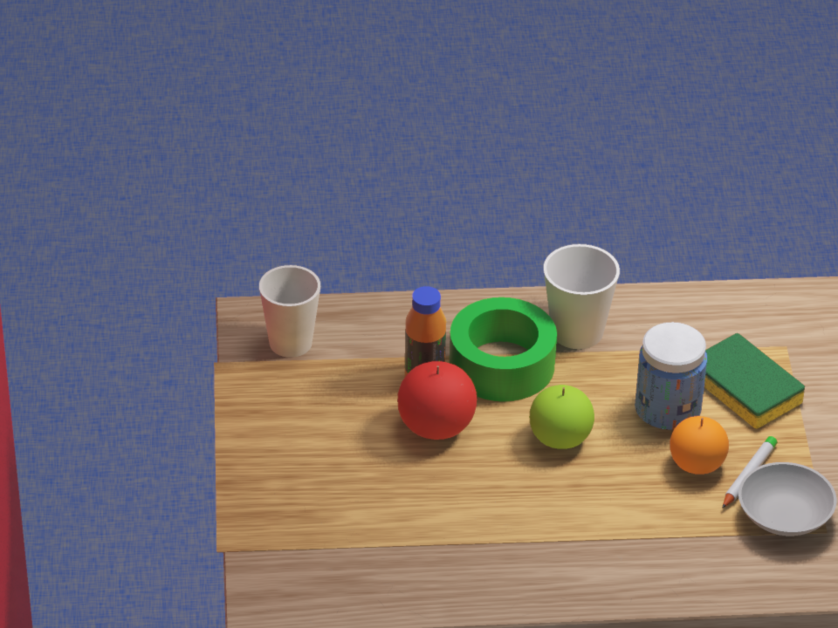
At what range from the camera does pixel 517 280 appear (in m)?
4.588

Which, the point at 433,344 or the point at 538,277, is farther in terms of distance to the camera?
the point at 538,277

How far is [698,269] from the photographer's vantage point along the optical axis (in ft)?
15.133

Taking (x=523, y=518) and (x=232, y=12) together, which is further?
(x=232, y=12)

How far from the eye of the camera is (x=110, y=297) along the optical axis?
4.544m

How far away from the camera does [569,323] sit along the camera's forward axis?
3.334 m

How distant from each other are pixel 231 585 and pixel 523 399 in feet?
1.339

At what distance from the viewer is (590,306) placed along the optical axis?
3311 millimetres

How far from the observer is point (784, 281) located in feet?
11.330

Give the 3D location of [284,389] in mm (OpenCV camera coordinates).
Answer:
(-145, 81, 3307)

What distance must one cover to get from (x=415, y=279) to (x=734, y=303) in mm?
1217

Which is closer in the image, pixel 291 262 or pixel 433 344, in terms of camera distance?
pixel 433 344

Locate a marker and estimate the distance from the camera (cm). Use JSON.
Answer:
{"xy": [750, 467], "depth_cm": 321.3}

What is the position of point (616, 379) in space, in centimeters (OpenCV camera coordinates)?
(21.4, 7.1, 332.7)

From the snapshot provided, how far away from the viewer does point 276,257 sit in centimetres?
461.7

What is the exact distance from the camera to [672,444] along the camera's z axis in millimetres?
3203

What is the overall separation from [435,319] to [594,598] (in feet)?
1.186

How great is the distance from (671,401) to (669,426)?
0.037m

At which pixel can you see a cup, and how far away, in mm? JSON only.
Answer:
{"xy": [290, 308], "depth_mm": 3286}
